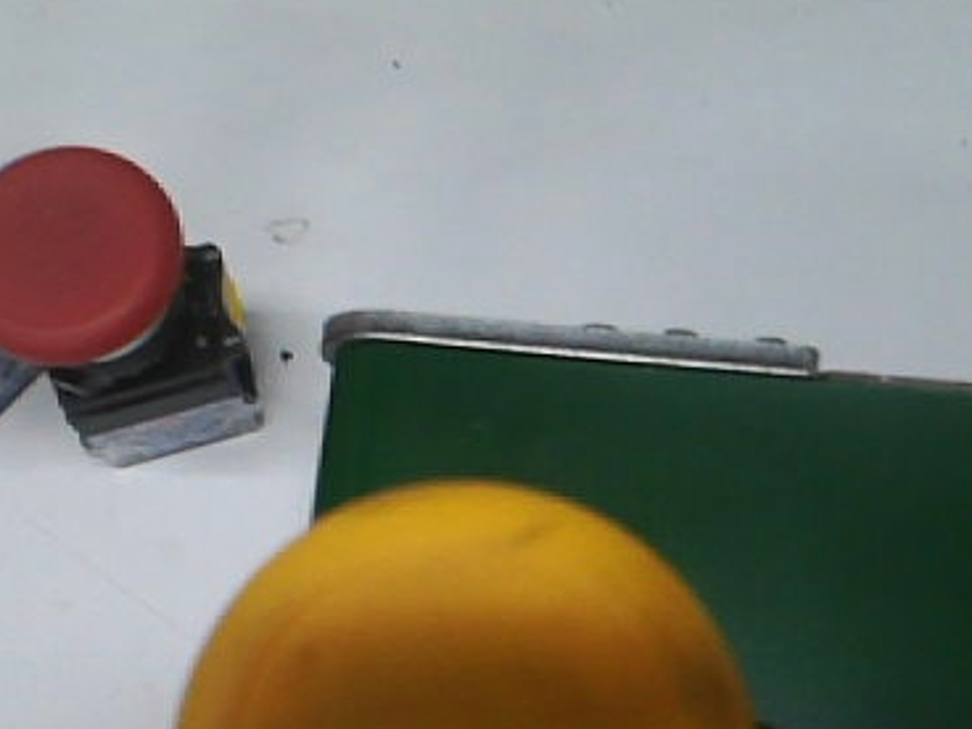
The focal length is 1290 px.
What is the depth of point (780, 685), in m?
0.20
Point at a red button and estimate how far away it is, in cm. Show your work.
Position in the image: (69, 241)
Opposite edges: (67, 149), (67, 365)
Size in the image = 365 − 149 = 216 px
True size ≈ 3.7 cm
Distance = focal length × true size / size in the image = 1290 × 3.7 / 216 = 22.1 cm
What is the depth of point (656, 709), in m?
0.09
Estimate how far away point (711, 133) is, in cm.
29.5
